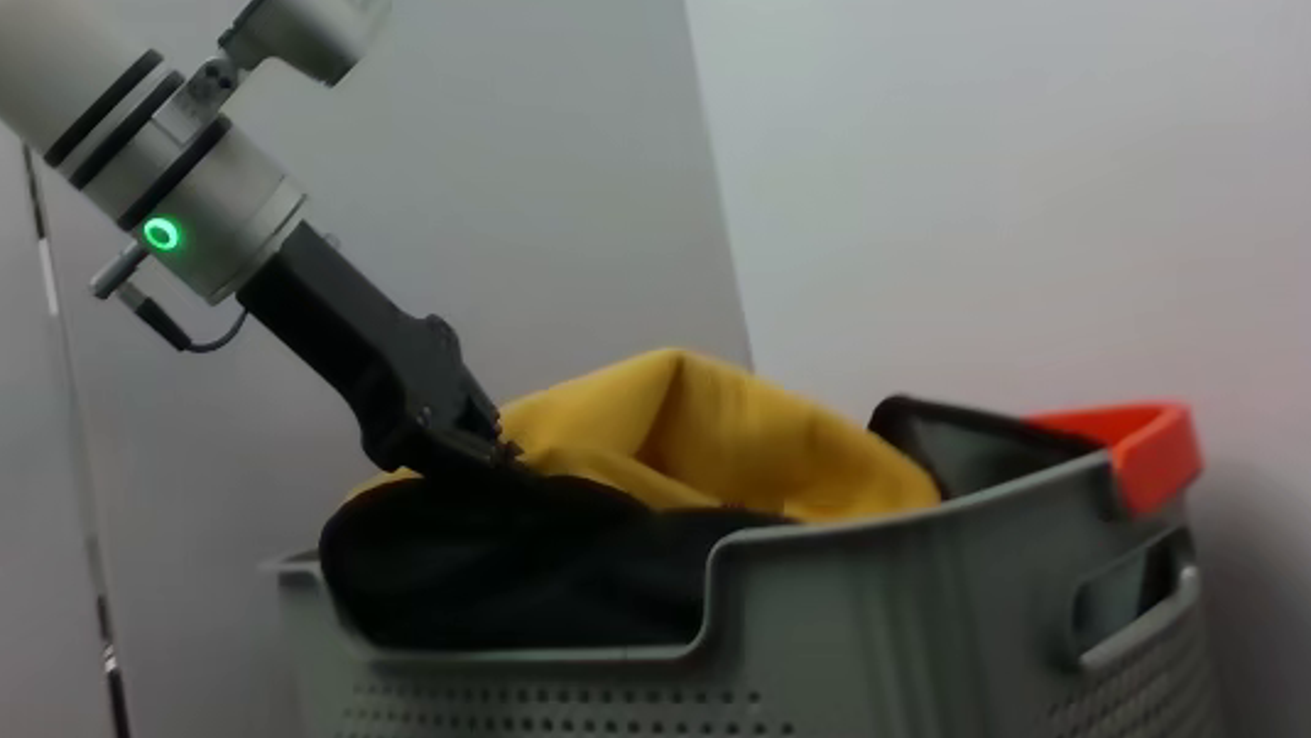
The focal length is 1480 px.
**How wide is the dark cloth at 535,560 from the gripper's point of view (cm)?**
6.1 centimeters

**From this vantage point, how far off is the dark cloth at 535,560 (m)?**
0.554 meters

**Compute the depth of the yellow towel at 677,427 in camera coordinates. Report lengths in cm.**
61.7 centimeters

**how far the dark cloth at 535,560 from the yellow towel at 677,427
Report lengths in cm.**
9.4 centimeters

